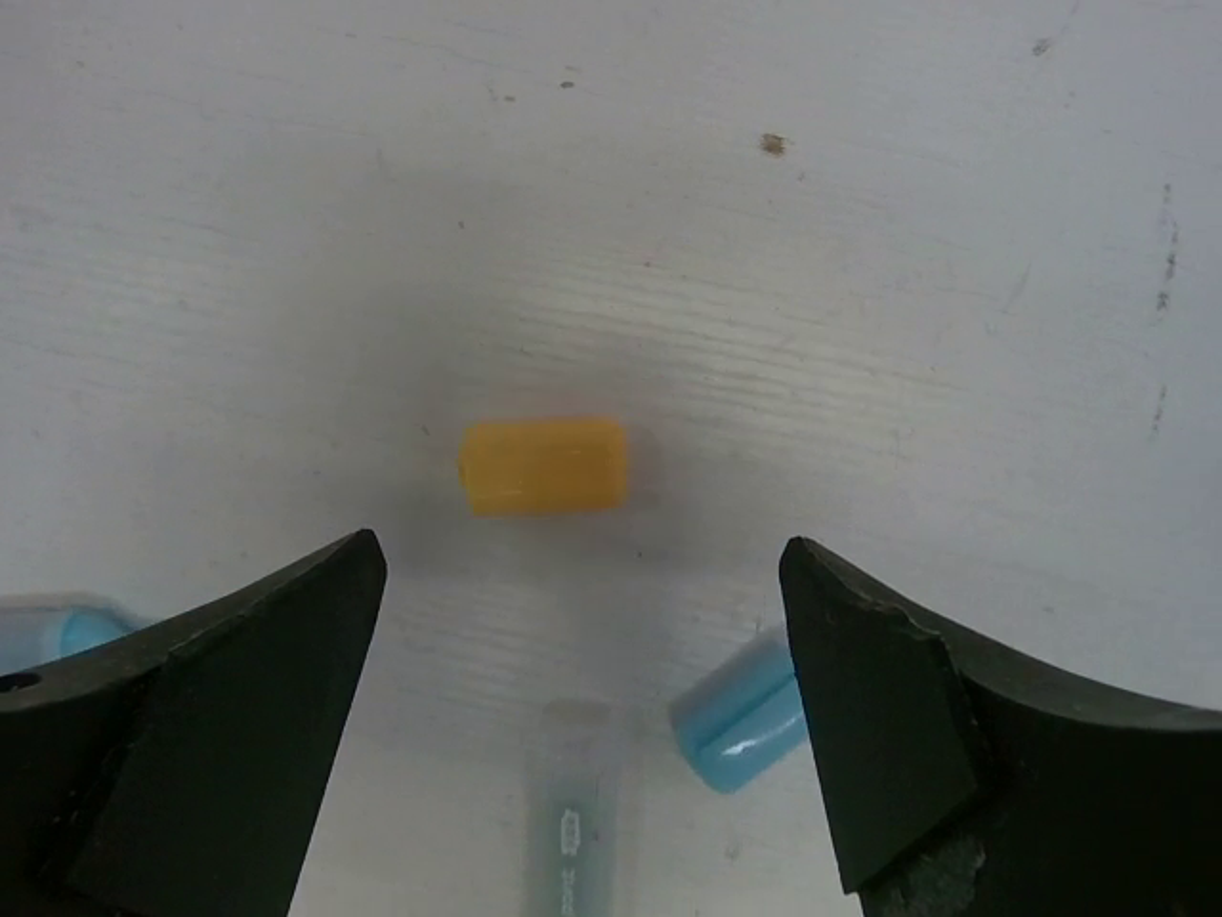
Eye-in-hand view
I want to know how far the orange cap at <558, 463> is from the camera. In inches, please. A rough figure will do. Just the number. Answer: 7
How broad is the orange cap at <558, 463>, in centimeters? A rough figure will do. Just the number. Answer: 2
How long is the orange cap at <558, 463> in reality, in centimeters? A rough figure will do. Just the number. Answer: 4
